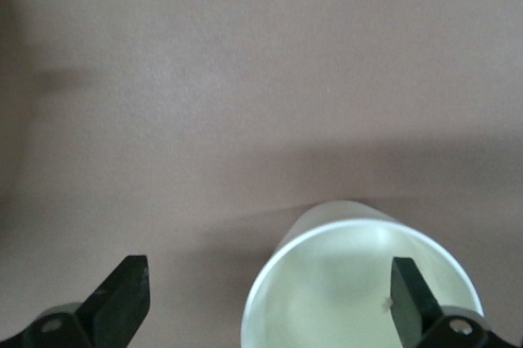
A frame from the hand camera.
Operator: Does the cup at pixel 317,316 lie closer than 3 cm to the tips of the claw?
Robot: Nope.
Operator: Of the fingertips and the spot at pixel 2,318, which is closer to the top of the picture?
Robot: The fingertips.
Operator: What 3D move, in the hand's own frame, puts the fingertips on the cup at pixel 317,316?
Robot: 2.1 cm to the right / 3.5 cm down / 3.4 cm forward.
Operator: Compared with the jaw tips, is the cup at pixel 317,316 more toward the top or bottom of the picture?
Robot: Bottom.
